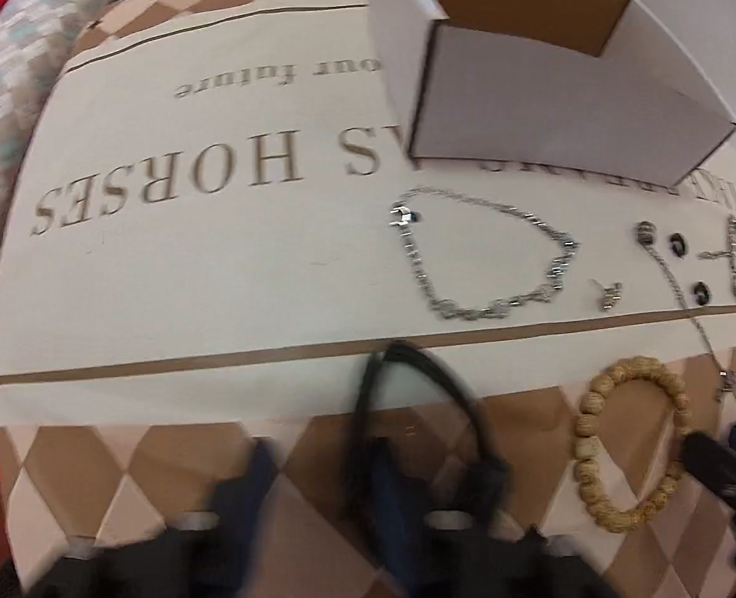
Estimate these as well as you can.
Judging by depth only, is the surface at x=396, y=35 nearer to the viewer than the surface at x=138, y=488?
[1] Yes
[2] No
[2] No
How far away does the black watch at x=417, y=417 sit from the point where this was shot?
[1] 330 mm
[2] 130 mm
[3] 207 mm
[4] 81 mm
[2] 130 mm
Is the separation between the surface at x=192, y=338 and the camera under 200 mm?
[1] Yes
[2] No
[1] Yes
What's nearer the camera in this picture, the surface at x=524, y=515 or the surface at x=447, y=170?
[1] the surface at x=524, y=515
[2] the surface at x=447, y=170
[1] the surface at x=524, y=515
Which one's nearer, the surface at x=619, y=292 or the surface at x=122, y=348?
[1] the surface at x=619, y=292
[2] the surface at x=122, y=348
[2] the surface at x=122, y=348
Tell me the distance between the black watch at x=417, y=417 and the surface at x=524, y=515.
[1] 59 mm
[2] 100 mm
[1] 59 mm
Tell me the distance between the surface at x=447, y=170 and the surface at x=396, y=35.
[1] 195 mm
[2] 330 mm
[3] 68 mm
[4] 115 mm
[3] 68 mm
What is the Euclidean distance between the surface at x=619, y=292 and the surface at x=192, y=338?
[1] 55 mm
[2] 184 mm
[3] 124 mm
[4] 83 mm
[2] 184 mm
